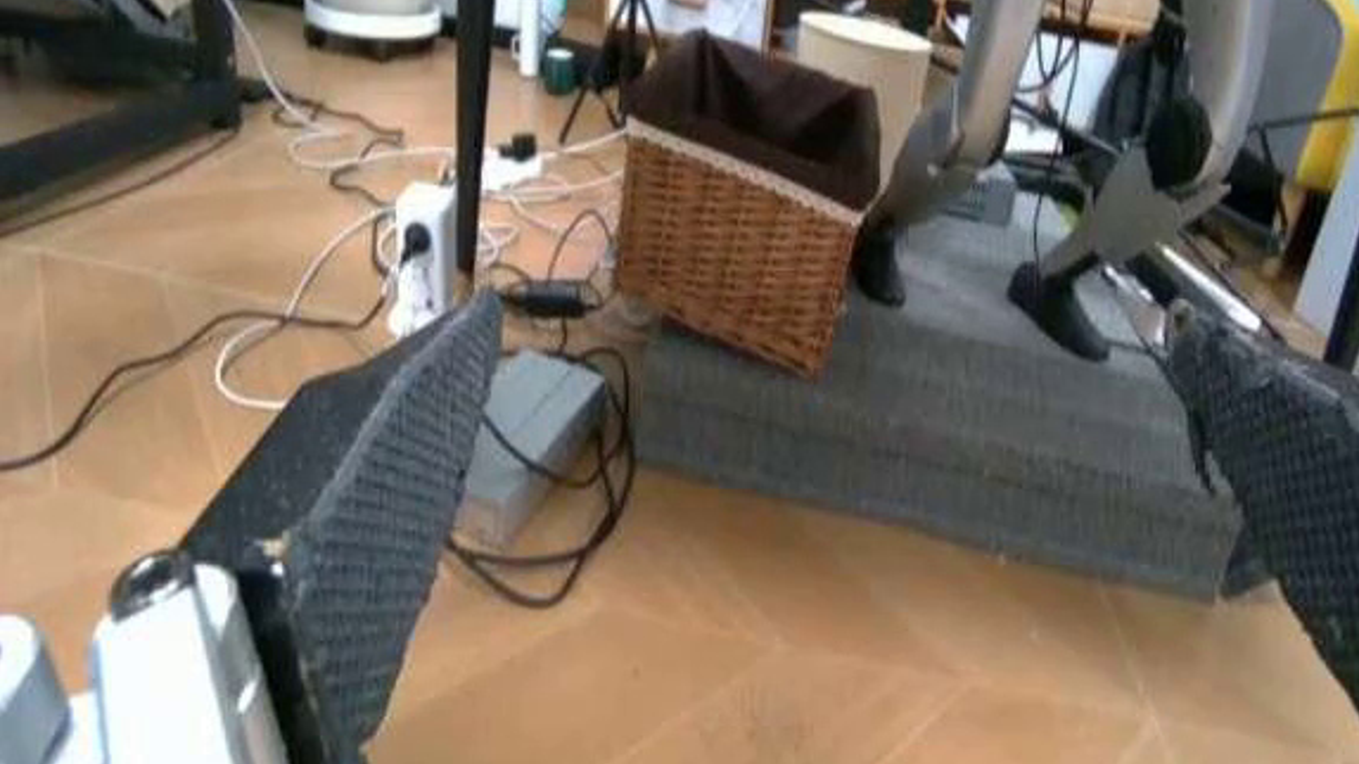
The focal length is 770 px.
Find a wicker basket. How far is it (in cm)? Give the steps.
Location: (734, 245)
Opposite edges: (622, 207), (842, 295)
Apparent span = sqrt((842 - 622)^2 + (295 - 207)^2) = 237 px
Actual span ≈ 29.1 cm
Distance from the camera = focal length * actual span / apparent span = 770 * 29.1 / 237 = 94.5 cm
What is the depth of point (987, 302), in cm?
127.9
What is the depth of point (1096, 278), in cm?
144.8
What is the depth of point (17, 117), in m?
1.535
